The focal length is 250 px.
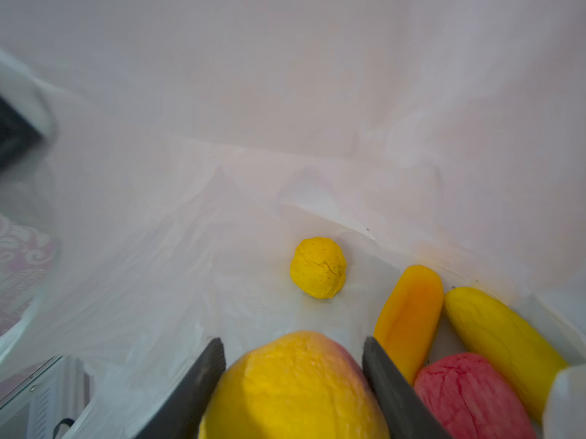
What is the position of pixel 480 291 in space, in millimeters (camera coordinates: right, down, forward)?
(204, 73, 269)

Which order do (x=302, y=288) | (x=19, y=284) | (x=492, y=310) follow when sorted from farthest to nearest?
(x=19, y=284), (x=302, y=288), (x=492, y=310)

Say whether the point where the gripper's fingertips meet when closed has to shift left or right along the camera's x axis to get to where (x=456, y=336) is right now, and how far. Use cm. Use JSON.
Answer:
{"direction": "right", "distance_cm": 17.2}

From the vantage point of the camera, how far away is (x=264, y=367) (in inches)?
3.08

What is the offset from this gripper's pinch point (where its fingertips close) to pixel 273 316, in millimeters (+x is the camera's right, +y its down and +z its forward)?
(-26, 77, 248)

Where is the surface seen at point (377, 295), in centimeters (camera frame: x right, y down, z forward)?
(10.5, 8.8, 30.9)

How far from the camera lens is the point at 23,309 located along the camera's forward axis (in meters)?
0.410

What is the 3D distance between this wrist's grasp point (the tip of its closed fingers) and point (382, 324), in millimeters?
186

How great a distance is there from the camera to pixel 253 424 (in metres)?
0.068

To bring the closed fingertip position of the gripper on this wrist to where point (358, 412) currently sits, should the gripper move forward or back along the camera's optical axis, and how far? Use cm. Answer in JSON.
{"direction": "back", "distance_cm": 2.6}

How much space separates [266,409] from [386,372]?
0.037m

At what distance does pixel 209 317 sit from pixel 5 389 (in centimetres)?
38.7

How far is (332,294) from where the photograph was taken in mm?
319

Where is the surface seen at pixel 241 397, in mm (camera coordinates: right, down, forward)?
(-15, 49, 73)

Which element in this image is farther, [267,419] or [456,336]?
[456,336]

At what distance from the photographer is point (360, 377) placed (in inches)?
3.12

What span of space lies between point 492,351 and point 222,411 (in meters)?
0.266

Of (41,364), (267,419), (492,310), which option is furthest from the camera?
(41,364)

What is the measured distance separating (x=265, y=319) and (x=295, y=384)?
28.6 centimetres

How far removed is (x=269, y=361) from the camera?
0.079m

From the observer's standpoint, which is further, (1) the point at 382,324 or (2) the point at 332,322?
(2) the point at 332,322

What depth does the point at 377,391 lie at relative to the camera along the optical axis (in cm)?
7.8

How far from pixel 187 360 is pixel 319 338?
1.103ft

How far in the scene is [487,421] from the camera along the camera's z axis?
175 mm

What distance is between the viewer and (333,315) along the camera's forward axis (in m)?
0.312

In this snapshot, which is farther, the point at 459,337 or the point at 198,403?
the point at 459,337
